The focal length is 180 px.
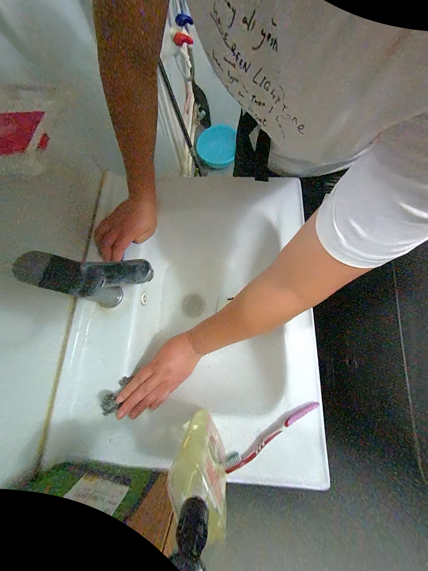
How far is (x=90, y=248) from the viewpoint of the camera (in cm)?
39.6

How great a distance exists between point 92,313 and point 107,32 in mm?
419

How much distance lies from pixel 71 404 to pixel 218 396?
0.27m

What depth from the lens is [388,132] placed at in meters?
0.13

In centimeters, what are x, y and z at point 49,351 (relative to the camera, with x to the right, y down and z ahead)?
(-28.7, 11.6, 31.5)

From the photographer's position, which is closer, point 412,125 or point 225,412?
point 412,125

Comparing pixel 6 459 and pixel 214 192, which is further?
pixel 214 192

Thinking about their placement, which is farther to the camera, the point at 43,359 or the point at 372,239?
the point at 43,359

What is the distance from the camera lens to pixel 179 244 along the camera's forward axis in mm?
476

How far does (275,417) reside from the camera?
1.041 feet

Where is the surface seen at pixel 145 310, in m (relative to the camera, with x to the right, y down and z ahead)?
(-0.156, 0.056, 0.412)

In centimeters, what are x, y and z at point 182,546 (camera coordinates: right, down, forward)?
(-2.6, 21.0, 14.5)

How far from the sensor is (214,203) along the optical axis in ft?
1.50

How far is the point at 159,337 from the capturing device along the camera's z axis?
17.83 inches

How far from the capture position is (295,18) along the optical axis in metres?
0.16

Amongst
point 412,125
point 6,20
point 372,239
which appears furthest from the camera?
point 6,20

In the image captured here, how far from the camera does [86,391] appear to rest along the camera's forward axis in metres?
0.33

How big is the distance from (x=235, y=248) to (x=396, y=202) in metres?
0.35

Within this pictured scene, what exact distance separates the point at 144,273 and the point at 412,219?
290 millimetres

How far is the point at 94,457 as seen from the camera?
0.30 meters

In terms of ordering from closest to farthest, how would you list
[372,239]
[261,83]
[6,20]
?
[372,239] < [261,83] < [6,20]

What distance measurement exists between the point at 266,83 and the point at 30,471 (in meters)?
0.61

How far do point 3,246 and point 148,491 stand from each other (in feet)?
1.36
